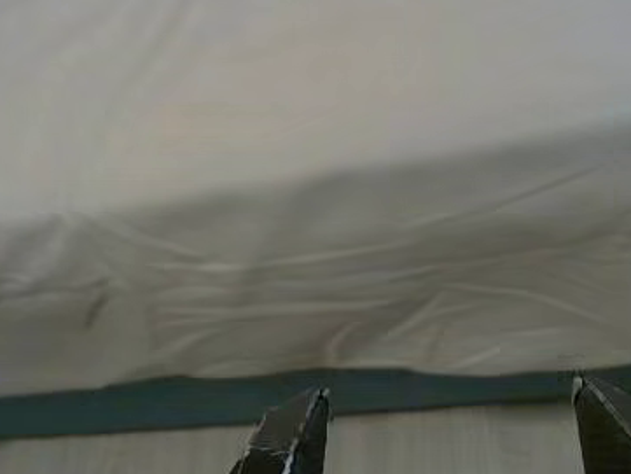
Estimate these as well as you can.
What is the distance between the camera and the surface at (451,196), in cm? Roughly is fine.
28 cm.
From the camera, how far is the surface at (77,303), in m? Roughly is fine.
0.38 m.
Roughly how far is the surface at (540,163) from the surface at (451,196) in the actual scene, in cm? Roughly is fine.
4 cm.
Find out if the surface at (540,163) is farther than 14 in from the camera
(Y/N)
N.
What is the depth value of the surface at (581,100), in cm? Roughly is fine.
25 cm.
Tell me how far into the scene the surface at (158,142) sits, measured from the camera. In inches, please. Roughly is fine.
13 in.
